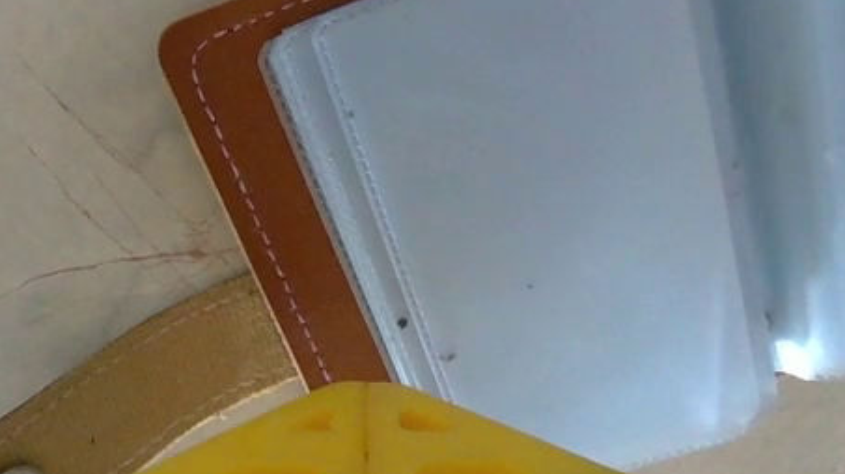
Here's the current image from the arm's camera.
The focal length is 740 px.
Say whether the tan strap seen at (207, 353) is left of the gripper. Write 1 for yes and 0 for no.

1

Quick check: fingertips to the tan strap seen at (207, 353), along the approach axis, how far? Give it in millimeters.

23 mm

